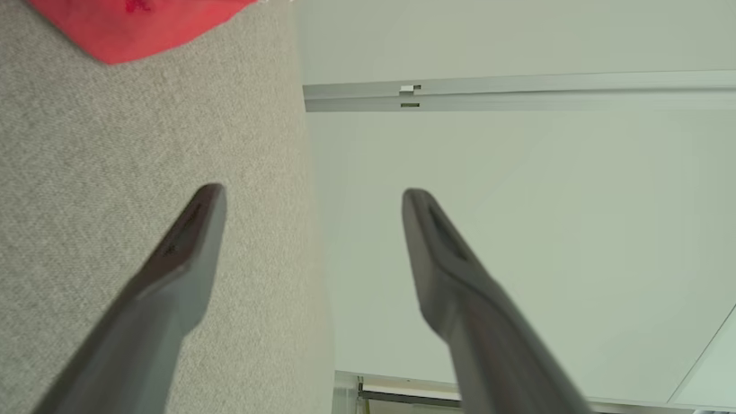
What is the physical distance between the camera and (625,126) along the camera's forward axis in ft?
2.680

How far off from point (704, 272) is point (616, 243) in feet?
0.641

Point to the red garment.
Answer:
(150, 4)

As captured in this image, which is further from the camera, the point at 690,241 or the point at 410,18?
the point at 690,241

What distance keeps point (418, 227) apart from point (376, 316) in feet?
3.835

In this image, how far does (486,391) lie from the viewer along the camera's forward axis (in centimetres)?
7.1

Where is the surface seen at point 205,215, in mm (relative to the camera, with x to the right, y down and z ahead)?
(-34, 2, 89)

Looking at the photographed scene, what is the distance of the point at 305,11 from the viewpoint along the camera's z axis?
2.265ft

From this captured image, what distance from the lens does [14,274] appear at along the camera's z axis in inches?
4.05

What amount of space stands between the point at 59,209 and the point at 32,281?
0.021m

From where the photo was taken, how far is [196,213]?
0.090 metres

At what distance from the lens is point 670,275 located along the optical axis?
1.028m

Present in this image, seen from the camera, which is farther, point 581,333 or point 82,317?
point 581,333

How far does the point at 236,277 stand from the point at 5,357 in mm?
151

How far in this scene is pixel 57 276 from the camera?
0.116 metres

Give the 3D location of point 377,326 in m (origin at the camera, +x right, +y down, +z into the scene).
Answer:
(0.023, 0.329, 1.253)

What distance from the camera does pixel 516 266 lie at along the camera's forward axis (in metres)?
1.060

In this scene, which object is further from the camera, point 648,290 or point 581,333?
point 581,333
